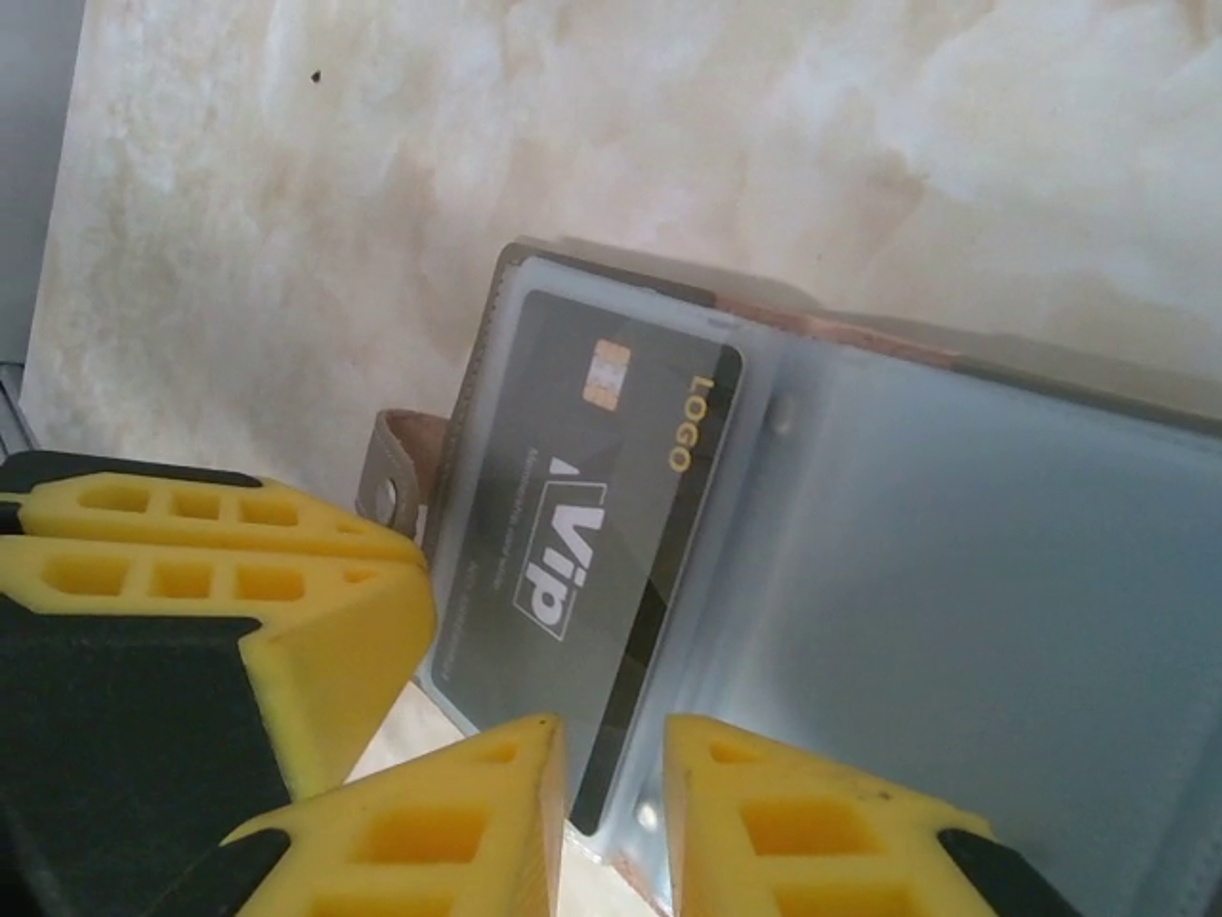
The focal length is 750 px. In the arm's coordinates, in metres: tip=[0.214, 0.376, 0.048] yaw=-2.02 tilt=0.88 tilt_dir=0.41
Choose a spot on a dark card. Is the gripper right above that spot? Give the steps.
Dark card: pixel (573, 499)
Where the gripper would land: (735, 710)
Gap right in the image ~ -0.030 m
Gap up in the image ~ 0.032 m
Image right, in the arm's axes = (cos(yaw), sin(yaw)) = (cos(-2.02), sin(-2.02)) = (-0.434, -0.901)
Image up, in the arm's axes = (-sin(yaw), cos(yaw)) = (0.901, -0.434)
Move = gap right * image right + gap up * image up = -0.030 * (-0.434, -0.901) + 0.032 * (0.901, -0.434) = (0.042, 0.013) m
New position = tip + move = (0.214, 0.376) + (0.042, 0.013) = (0.256, 0.389) m
Length of the move = sqrt(0.042**2 + 0.013**2) = 0.044 m
Lined up (within 0.02 m)? 0.044 >= 0.02, so no
